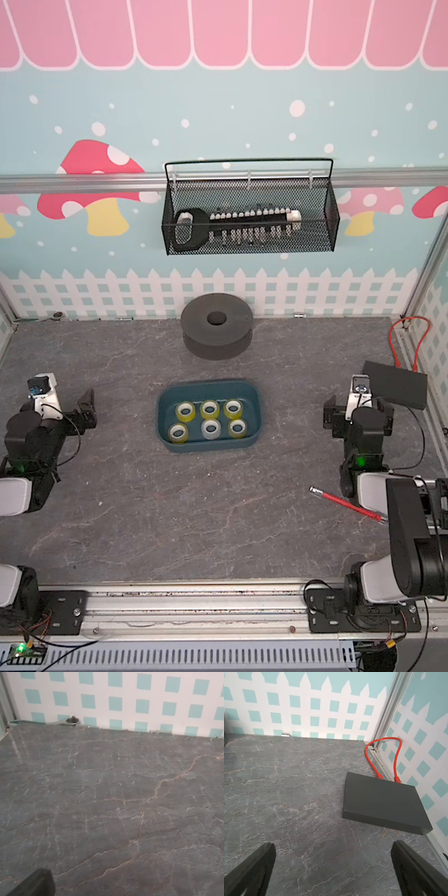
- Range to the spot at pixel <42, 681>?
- About 442 mm.
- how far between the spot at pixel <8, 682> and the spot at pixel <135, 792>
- 362 mm or so.
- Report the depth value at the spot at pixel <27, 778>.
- Depth: 342 mm.
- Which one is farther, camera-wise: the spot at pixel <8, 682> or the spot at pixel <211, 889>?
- Probably the spot at pixel <8, 682>.
